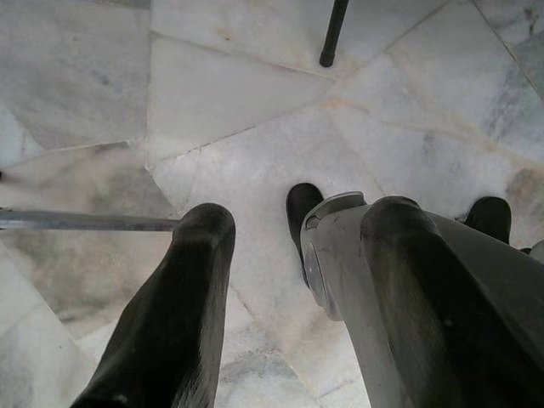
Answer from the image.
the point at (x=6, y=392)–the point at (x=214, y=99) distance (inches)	26
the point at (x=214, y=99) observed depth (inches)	23
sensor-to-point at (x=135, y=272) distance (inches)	23
